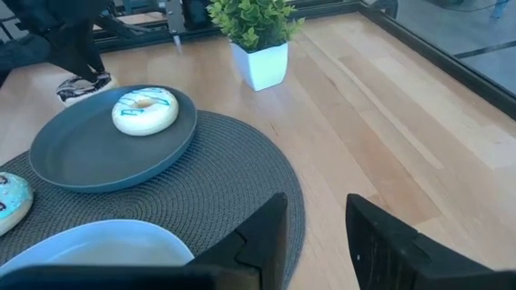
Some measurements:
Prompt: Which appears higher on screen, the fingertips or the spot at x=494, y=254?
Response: The fingertips.

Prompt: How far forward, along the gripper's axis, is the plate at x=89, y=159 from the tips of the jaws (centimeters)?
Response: 25.0 cm.

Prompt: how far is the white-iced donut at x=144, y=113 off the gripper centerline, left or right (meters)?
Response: Left: 0.198 m.

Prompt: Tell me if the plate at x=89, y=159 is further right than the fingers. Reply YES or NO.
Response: NO.

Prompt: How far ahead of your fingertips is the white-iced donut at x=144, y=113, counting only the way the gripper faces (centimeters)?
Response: 27.8 cm.

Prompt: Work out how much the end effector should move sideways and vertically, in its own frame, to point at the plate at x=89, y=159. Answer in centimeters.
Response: Left: 26.3 cm, down: 6.7 cm.

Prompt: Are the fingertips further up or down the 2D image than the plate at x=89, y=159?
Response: Down.

